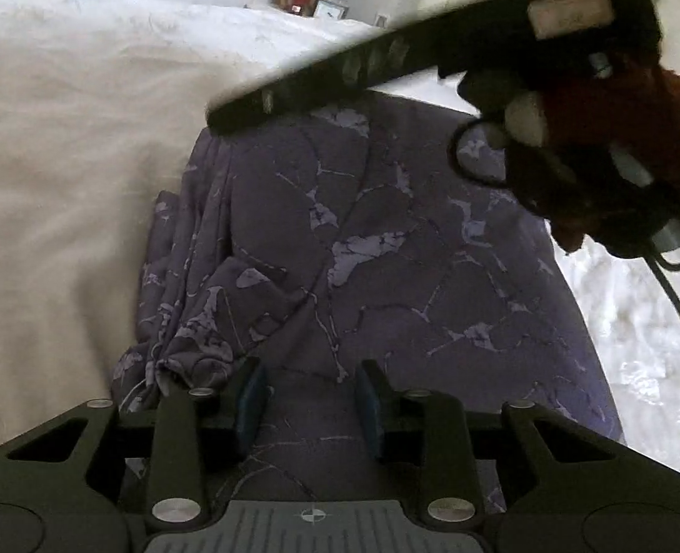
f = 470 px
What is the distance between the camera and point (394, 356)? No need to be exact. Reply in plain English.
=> Point (394, 356) is at a depth of 6 inches.
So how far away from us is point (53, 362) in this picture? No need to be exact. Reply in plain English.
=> The estimated depth of point (53, 362) from the camera is 7 inches.
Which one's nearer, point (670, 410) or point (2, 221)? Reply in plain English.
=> Point (670, 410) and point (2, 221) differ in depth, and the closer of them is point (2, 221).
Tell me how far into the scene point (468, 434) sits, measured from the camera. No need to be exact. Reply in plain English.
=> The distance from the camera to point (468, 434) is 3 inches.
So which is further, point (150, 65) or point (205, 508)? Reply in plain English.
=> Of point (150, 65) and point (205, 508), the more remote from the camera is point (150, 65).
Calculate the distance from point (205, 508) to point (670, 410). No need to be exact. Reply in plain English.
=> The actual distance between point (205, 508) and point (670, 410) is close to 15 inches.
